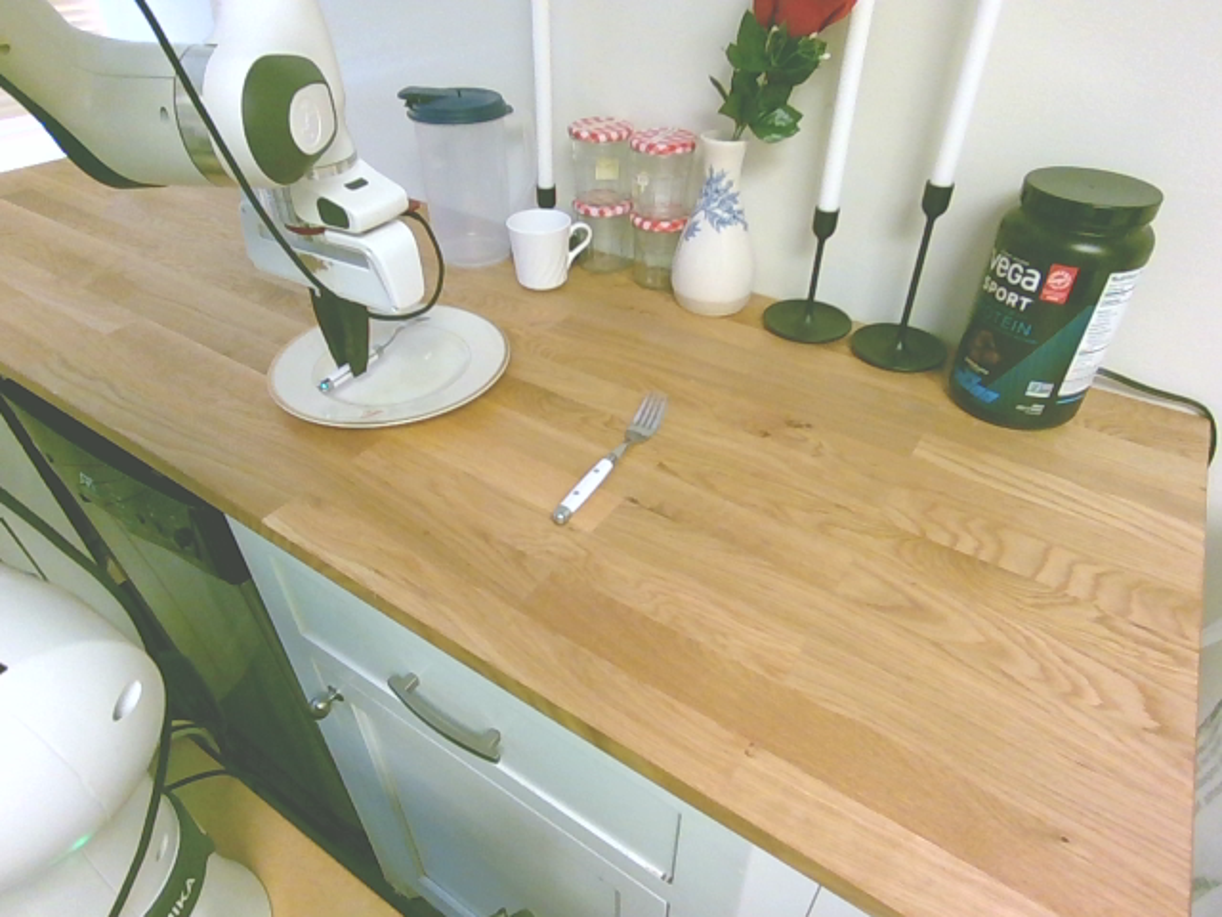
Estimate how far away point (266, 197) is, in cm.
63.2
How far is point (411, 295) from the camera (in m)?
0.67
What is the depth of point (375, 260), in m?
0.64
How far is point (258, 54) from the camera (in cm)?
50.7
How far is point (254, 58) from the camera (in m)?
0.50
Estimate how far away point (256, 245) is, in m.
0.72
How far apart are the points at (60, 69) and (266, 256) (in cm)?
25.6
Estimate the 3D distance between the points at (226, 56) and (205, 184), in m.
0.09
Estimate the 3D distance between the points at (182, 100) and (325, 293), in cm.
23.7
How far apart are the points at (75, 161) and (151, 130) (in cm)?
6.9
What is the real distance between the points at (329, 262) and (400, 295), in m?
0.08
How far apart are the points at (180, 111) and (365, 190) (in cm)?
15.7
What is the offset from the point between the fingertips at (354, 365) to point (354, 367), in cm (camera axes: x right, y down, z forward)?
0.6, 0.4, -1.8
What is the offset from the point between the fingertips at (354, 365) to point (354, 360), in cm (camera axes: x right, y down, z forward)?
0.8, -0.3, -2.3
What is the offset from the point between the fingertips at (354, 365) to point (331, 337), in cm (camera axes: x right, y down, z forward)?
-1.4, -2.6, -2.7
